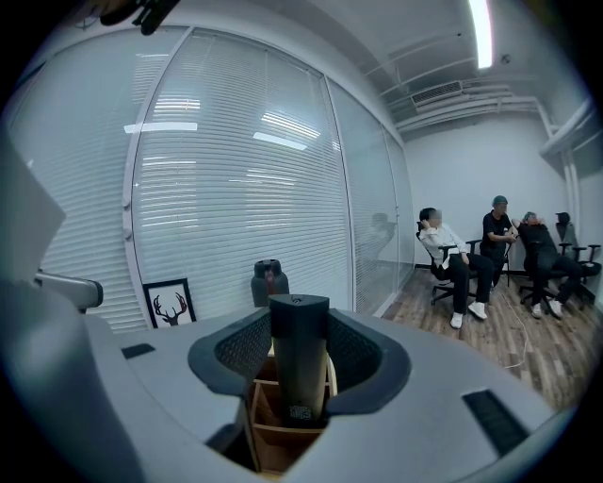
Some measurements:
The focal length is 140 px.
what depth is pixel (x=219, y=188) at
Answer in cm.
48.5
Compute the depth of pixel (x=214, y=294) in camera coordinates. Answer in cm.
47.1
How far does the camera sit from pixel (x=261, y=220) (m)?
0.591
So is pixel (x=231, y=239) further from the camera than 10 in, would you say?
yes
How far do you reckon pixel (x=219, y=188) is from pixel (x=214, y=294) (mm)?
408
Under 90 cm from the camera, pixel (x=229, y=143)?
yes
